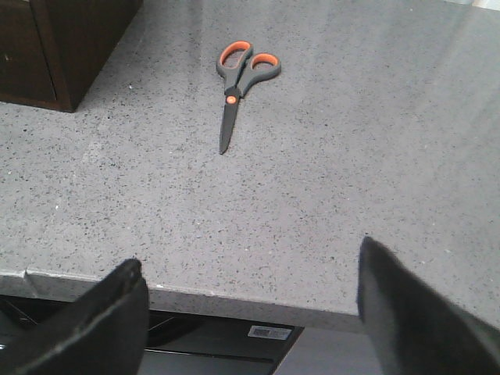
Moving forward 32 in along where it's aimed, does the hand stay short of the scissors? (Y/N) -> N
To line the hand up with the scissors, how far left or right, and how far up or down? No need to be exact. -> Move the gripper 0 in left and 1 in up.
